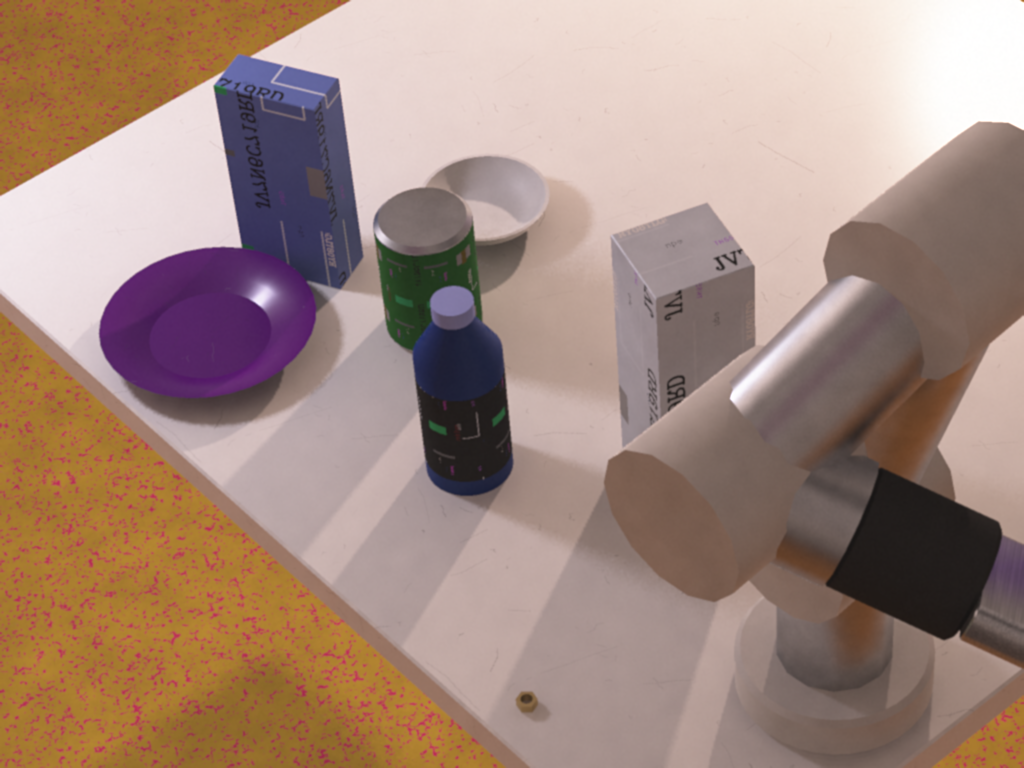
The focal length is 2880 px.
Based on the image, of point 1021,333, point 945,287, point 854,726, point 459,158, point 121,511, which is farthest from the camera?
point 121,511

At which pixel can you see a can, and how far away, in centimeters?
[423,257], 211.0 centimeters

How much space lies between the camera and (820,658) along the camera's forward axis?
73.49 inches

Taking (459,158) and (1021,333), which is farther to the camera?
(459,158)

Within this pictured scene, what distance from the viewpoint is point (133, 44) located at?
380.8cm

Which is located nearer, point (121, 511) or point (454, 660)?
point (454, 660)

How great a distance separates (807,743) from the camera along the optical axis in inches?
74.29

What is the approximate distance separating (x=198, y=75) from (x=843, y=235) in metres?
2.29

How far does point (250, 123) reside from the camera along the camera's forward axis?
7.069 ft

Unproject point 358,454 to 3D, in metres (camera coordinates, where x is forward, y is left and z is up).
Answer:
(2.116, 0.113, -0.052)

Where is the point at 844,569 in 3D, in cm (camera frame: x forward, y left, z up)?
(159.4, -18.4, -10.3)

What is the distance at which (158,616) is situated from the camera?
3.10m

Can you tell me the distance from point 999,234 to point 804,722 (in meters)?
0.46

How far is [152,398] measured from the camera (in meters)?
2.17

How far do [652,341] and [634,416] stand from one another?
0.371ft

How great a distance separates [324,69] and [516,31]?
0.548ft

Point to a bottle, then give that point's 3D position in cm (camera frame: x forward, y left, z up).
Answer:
[462, 398], at (200.9, 3.4, -1.0)

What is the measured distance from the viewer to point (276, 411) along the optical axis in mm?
2153

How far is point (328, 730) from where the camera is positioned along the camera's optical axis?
2.97 m
